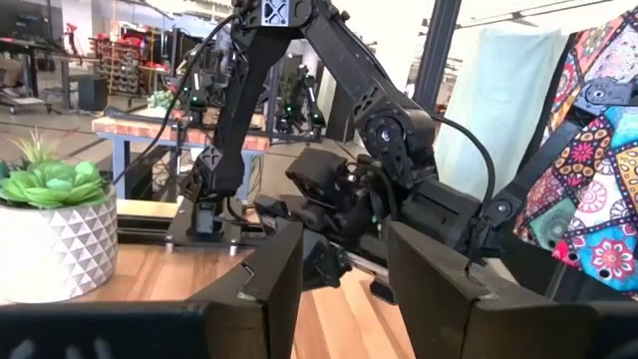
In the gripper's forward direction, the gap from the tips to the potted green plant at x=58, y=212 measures 242 mm.
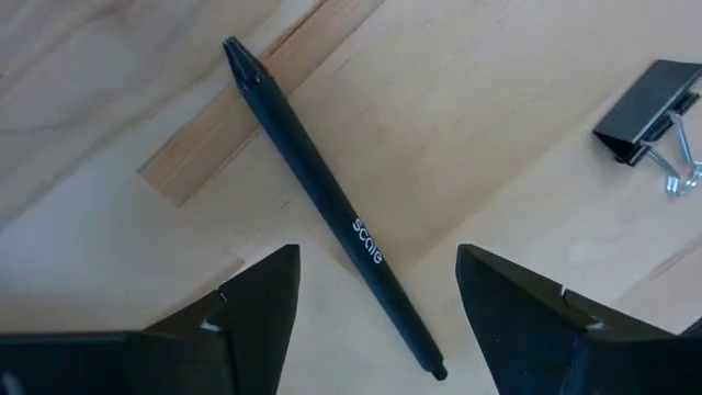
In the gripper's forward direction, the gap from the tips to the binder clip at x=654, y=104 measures 33 mm.
